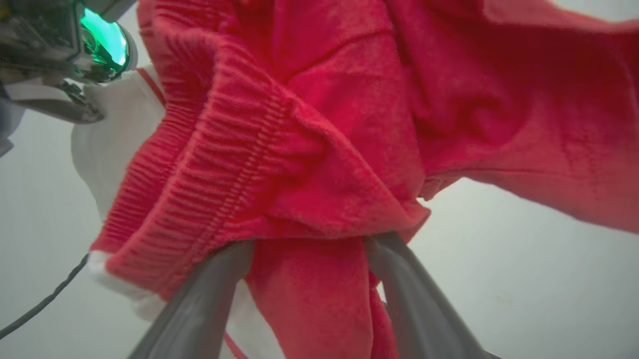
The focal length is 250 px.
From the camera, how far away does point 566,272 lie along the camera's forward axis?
444 mm

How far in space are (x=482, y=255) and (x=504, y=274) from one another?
0.058 m

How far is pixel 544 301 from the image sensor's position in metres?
0.480

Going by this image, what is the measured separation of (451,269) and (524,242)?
0.570 feet

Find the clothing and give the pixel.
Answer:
(310, 164)

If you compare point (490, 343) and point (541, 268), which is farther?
point (490, 343)

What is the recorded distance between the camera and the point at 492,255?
53.1 centimetres

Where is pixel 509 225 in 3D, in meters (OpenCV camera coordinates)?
(0.389, 0.053, 0.494)

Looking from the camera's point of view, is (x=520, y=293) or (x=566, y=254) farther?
(x=520, y=293)

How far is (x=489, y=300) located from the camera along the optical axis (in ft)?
1.829

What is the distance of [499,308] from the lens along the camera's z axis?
1.789 ft

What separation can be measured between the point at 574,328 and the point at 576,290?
85 mm

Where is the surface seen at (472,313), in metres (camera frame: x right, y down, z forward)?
(0.373, 0.282, 0.592)

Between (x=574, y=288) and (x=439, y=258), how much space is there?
0.256 m

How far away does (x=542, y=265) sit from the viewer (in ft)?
1.539

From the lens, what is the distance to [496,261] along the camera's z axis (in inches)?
20.74

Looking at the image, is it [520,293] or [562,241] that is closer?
[562,241]

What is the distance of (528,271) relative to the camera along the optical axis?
0.489 m
